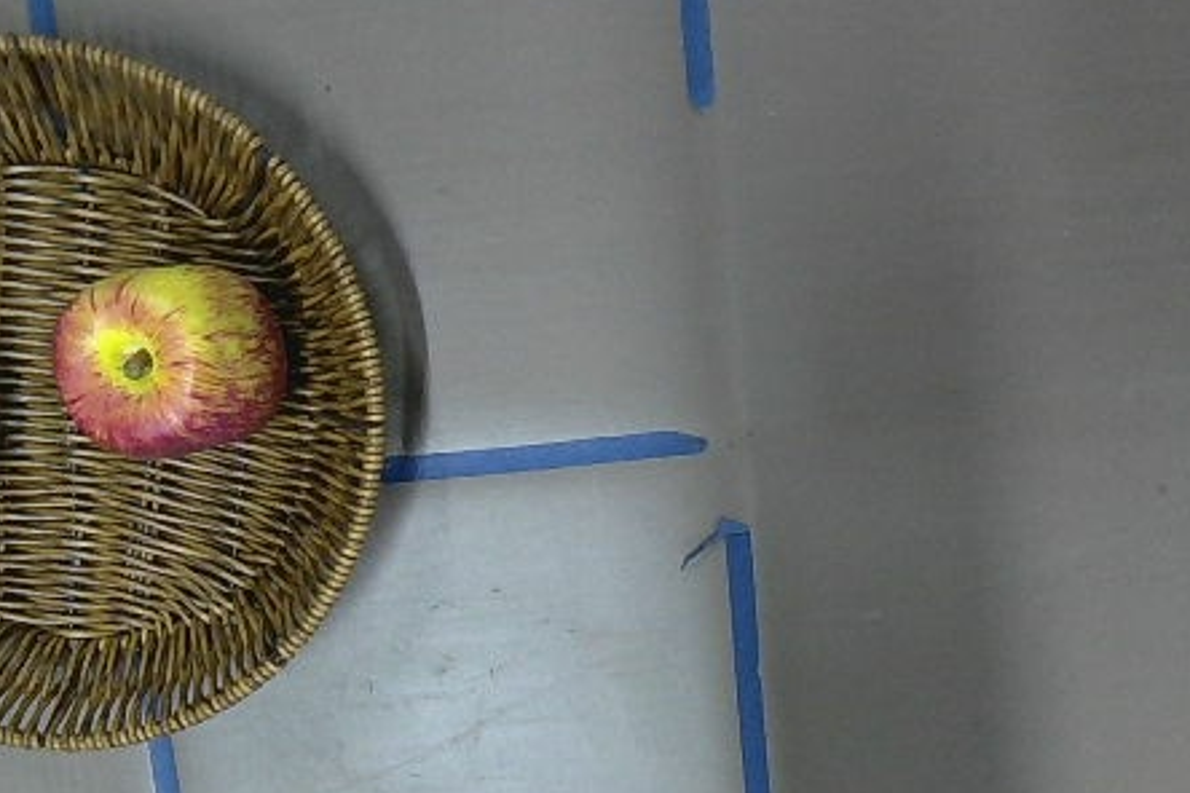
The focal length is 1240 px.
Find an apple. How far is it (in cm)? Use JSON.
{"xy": [170, 352], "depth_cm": 39.7}
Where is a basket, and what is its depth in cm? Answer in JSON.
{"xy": [105, 598], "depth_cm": 47.8}
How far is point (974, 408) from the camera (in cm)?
45.8
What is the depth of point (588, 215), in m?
0.452
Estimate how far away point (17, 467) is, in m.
0.470
